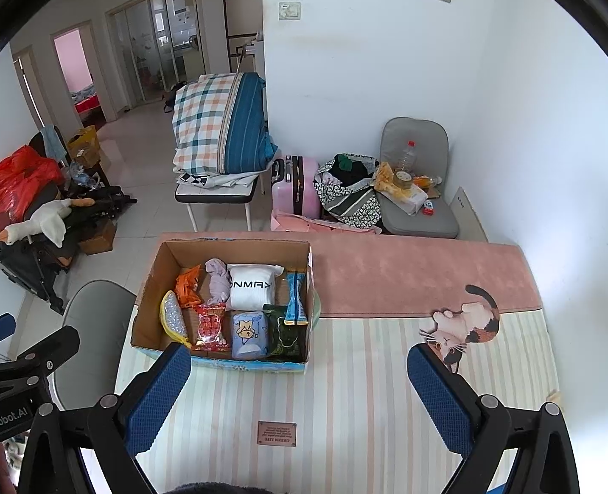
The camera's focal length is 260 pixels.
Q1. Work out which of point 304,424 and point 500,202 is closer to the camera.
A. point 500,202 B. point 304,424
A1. B. point 304,424

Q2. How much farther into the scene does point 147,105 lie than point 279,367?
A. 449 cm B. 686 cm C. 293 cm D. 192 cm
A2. C. 293 cm

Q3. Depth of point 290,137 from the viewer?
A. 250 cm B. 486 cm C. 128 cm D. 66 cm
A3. C. 128 cm

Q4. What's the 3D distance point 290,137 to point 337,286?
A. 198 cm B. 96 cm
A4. B. 96 cm

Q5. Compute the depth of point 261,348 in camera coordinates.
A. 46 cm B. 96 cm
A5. A. 46 cm

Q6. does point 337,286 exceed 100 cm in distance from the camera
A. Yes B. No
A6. B. No

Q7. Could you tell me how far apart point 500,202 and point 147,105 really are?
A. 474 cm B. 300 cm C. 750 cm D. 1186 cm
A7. A. 474 cm

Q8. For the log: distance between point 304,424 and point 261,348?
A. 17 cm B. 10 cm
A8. A. 17 cm

